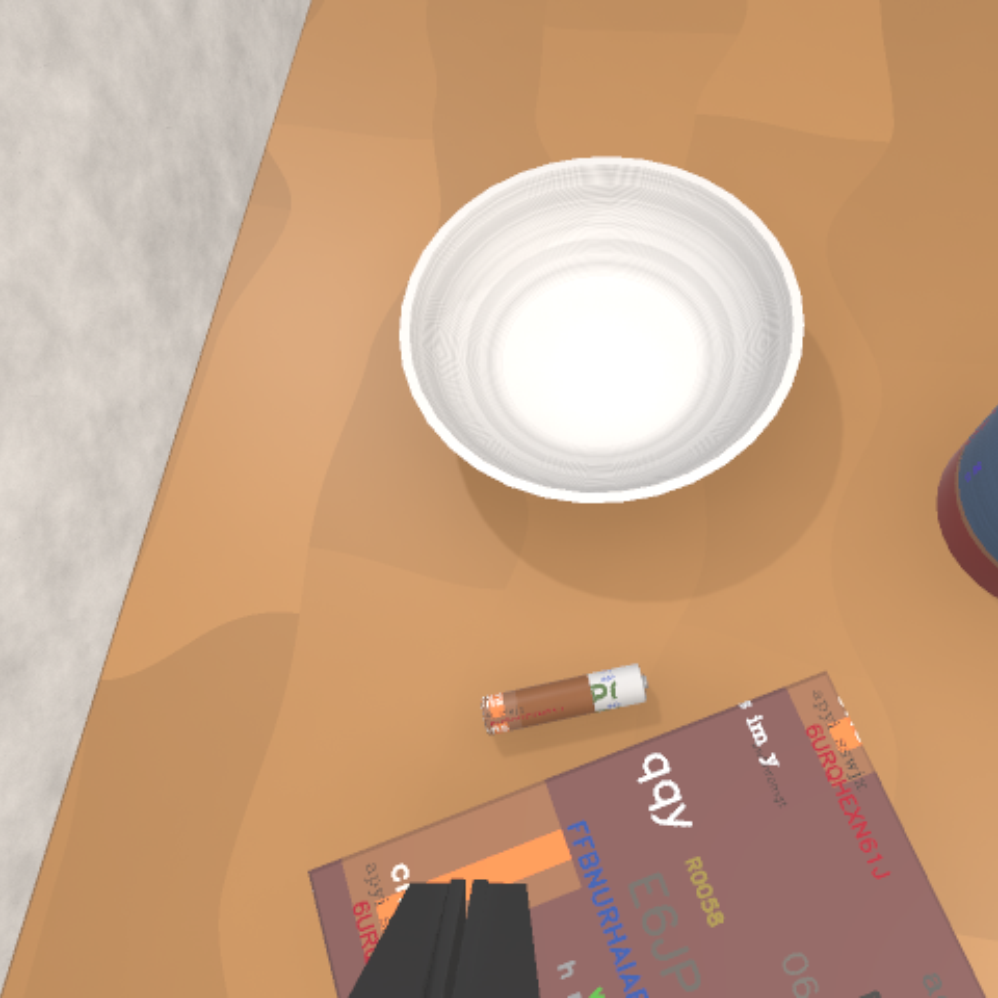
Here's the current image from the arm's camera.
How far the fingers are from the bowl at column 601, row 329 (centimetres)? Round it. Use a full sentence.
The separation between the fingertips and the bowl at column 601, row 329 measures 21 cm.
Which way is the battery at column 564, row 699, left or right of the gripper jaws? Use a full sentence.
The battery at column 564, row 699 lies to the gripper's right.
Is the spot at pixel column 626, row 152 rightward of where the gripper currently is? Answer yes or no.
yes
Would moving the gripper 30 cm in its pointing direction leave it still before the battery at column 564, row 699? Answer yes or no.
no
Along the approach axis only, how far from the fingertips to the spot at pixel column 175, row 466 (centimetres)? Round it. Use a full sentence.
In the pointing direction, the distance still to close between the jaws and the spot at pixel column 175, row 466 is 18 cm.
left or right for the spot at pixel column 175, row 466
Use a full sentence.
To bring the tool in line with the spot at pixel column 175, row 466, nudge it left.
